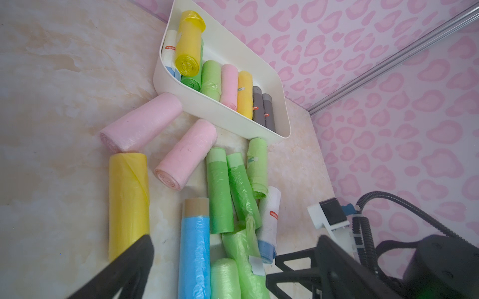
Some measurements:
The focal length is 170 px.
**From the wrist camera's view, on which side of the gripper, right or left, could another object sit without sharing the pink roll at (128, 133)'s side? Answer in JSON.**
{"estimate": "right"}

**Name the side of the yellow roll at (128, 173) where the grey roll at (258, 109) is, left or right. Answer in JSON.**
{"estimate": "right"}

**To separate the pink roll at (128, 133) from the grey roll at (258, 109) by inserting the gripper between them, on which side of the pink roll at (128, 133) does it enter in the image, right or left? Answer in JSON.**
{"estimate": "right"}

**Does the grey roll at (258, 109) fail to be farther from the camera than the yellow roll at (128, 173)? Answer in JSON.**
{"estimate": "no"}

